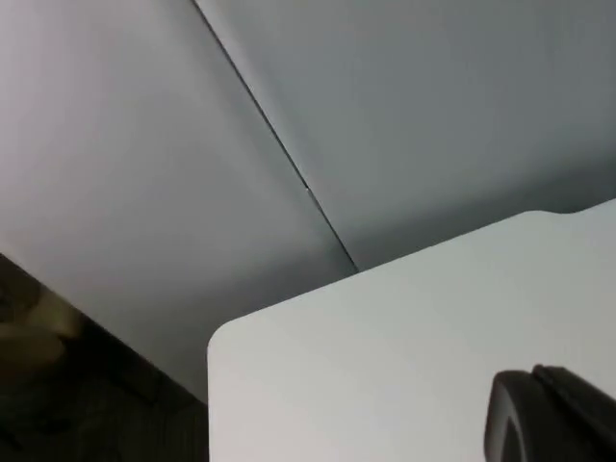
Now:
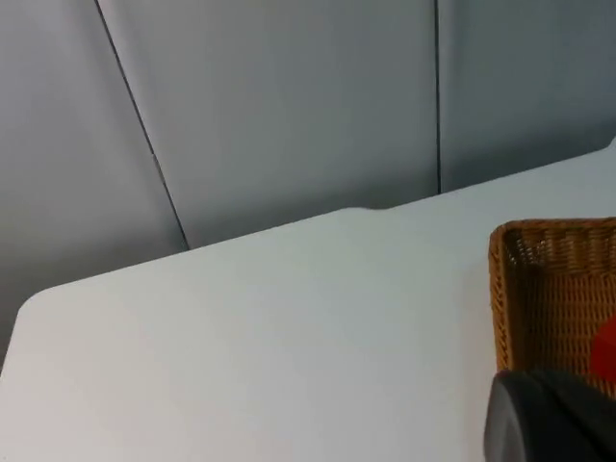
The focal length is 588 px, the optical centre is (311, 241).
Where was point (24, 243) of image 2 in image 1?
[197, 279]
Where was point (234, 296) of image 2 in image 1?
[415, 336]
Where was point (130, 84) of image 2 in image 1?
[278, 132]
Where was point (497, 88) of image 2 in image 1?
out of view
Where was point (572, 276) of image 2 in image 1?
out of view
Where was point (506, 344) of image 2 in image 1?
out of view
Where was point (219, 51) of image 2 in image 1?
[370, 80]
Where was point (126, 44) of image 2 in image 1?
[269, 96]
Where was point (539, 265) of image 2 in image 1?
out of view
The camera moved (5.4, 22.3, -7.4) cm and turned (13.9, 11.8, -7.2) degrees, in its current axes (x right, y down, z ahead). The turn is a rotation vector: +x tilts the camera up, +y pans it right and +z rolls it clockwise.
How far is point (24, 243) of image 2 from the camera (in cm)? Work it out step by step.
Match in image 1: (197, 279)
Lens distortion: small
Without the rotation = (197, 279) rotated by (-13.9, -11.8, 7.2) degrees = (41, 410)
Shift in y = 410 - 243 = 167 px
Pixels from centre = 410 - 241 = 169 px
Depth = (focal length * move down - pixels from centre * move ahead) / shift = (588 * 22.3 - 169 * (-7.4)) / 167 = (13112.4 - (-1250.6)) / 167 = 14363 / 167 = 86.0 cm
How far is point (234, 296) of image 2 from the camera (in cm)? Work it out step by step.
Match in image 1: (415, 336)
Lens distortion: small
Without the rotation = (415, 336) rotated by (-13.9, -11.8, 7.2) degrees = (273, 495)
Shift in y = 495 - 296 = 199 px
Pixels from centre = 495 - 241 = 254 px
Depth = (focal length * move down - pixels from centre * move ahead) / shift = (588 * 22.3 - 254 * (-7.4)) / 199 = (13112.4 - (-1879.6)) / 199 = 14992 / 199 = 75.3 cm
